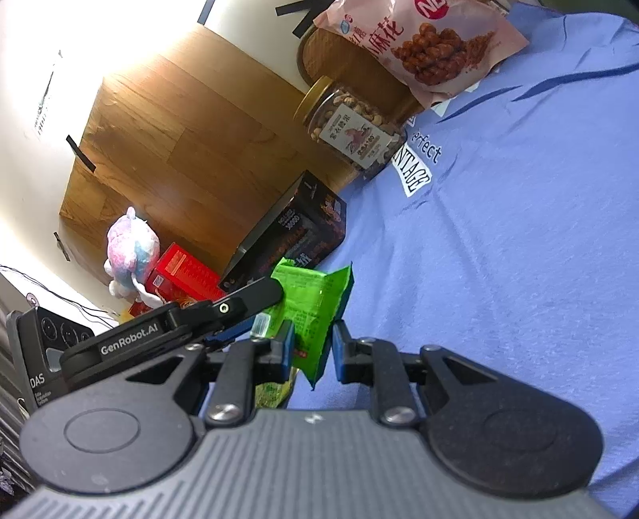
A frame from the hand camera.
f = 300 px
distance camera to the point at (195, 354):
0.087m
nearer item, the plush toy at pixel (132, 248) vs the tin box at pixel (296, 232):
the tin box
nearest to cam (the point at (278, 49)|the point at (558, 167)):
the point at (558, 167)
the green snack packet at pixel (316, 304) z distance from camera:
0.154m
closer: the point at (466, 42) or the point at (247, 312):
the point at (247, 312)
